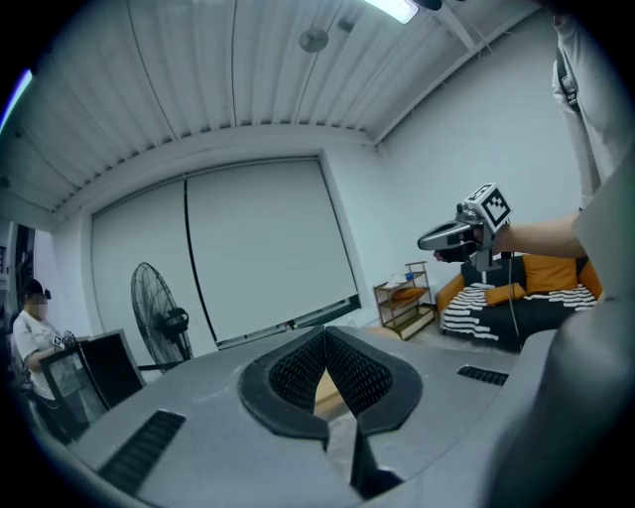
Estimate the true distance between the surface at (234, 145) and the big white blind at (263, 249).
=> 4.0 feet
